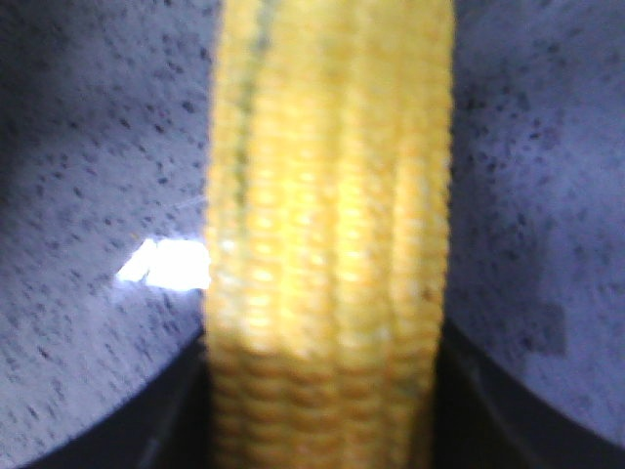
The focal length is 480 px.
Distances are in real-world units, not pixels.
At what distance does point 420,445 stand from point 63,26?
0.135 m

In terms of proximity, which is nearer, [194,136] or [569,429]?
[569,429]

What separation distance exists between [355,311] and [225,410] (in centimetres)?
3.1

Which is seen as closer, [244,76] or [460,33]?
[244,76]

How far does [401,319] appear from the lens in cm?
8.6

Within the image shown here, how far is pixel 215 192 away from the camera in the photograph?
0.289ft

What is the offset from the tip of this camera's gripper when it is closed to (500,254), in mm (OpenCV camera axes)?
(47, -24, 6)

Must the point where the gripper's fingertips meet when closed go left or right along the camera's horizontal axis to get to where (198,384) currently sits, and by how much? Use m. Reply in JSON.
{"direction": "left", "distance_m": 0.022}

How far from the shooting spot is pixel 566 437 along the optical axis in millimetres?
69

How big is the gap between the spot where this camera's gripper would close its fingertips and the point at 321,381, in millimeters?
35

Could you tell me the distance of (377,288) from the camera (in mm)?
83

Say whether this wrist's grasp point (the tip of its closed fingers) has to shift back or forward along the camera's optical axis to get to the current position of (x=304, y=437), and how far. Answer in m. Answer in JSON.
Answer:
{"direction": "back", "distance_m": 0.033}

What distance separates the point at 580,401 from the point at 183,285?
0.109 metres

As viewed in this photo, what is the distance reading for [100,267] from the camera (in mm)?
135

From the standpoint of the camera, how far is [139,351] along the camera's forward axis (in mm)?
136

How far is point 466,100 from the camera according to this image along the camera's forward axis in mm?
121

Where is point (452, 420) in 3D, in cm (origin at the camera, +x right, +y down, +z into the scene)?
(2.3, 3.3, 8.0)

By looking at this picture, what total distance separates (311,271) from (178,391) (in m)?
0.031

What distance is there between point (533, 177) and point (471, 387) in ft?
0.204

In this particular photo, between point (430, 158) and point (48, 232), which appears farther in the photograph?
point (48, 232)

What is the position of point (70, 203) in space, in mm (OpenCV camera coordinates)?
(-68, -6, 134)

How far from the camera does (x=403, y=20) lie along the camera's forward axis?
8.3 centimetres

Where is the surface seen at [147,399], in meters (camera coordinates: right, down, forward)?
(-0.029, 0.030, 0.082)

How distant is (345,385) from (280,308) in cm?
1.7

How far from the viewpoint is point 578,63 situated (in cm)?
11.7
